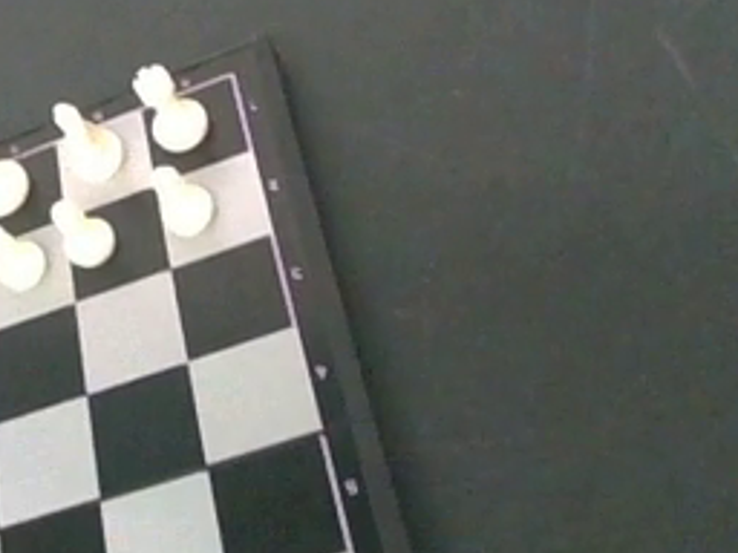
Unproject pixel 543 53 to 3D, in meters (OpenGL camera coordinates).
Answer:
(0.052, 0.068, -0.355)

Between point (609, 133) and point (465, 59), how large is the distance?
53 mm

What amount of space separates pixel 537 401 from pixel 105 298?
0.13m

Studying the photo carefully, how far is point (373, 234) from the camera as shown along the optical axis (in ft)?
1.11

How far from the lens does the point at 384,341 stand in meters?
0.32

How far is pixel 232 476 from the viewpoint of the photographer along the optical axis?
296mm

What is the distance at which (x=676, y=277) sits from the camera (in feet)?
1.02

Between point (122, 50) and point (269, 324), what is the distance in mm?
141

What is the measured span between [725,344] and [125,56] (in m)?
0.22

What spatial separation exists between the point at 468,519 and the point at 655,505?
44 mm

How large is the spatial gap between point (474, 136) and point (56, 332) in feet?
0.45

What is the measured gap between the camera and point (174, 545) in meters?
0.29

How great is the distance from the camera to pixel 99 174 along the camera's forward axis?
35.1 centimetres

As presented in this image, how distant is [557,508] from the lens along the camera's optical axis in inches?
11.40

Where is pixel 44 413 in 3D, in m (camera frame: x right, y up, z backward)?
(-0.093, -0.040, -0.318)

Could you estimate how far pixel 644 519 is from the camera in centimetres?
28.4

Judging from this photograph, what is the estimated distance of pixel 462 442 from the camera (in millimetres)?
303

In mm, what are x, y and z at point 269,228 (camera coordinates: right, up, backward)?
(-29, 14, -330)
